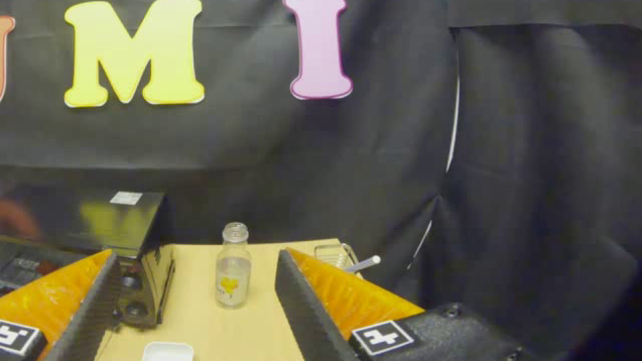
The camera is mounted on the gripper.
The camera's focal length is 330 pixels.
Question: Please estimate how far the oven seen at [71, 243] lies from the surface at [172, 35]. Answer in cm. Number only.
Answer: 56.1

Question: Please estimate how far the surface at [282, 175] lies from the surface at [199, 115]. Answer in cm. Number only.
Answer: 26.7

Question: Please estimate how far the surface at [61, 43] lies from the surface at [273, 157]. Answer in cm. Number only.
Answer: 61.7

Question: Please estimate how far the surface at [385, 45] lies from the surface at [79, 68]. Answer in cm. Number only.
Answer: 77.8

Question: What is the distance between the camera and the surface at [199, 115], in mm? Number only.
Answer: 686

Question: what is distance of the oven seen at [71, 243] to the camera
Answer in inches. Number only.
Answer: 12.9

